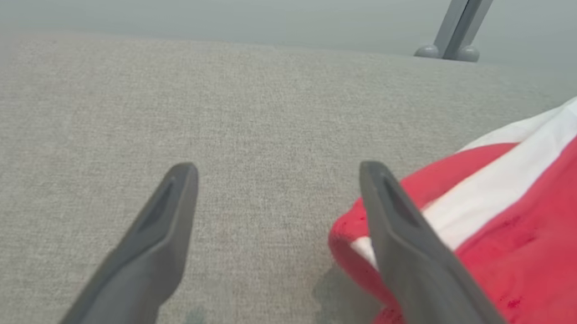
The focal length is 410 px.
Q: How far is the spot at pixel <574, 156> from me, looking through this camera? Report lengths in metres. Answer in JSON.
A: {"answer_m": 0.233}
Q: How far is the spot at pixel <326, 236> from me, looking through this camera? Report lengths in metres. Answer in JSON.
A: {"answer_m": 0.188}
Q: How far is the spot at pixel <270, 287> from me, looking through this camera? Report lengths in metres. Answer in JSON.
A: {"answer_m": 0.166}
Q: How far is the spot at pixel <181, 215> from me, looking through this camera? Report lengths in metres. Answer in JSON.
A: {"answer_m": 0.087}
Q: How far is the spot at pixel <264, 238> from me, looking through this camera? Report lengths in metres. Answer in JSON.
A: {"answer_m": 0.183}
